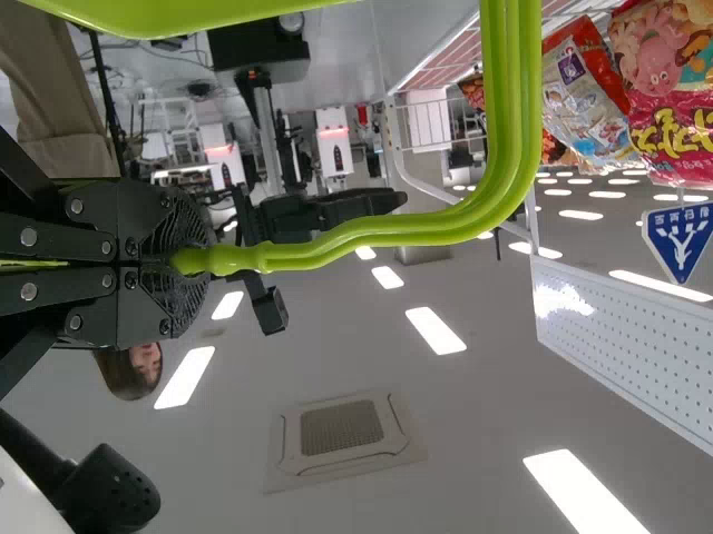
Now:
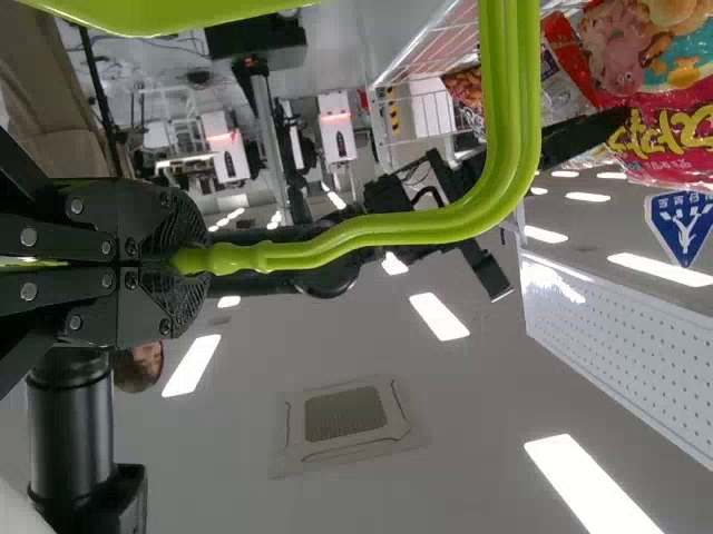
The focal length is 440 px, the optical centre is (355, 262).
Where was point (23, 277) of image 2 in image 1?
on the gripper
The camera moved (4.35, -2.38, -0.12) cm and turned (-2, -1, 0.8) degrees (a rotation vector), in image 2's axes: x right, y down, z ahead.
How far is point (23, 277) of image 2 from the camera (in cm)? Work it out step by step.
In image 1: it moves with the camera, so can't triangulate
Depth by eye ≈ 10.9 cm
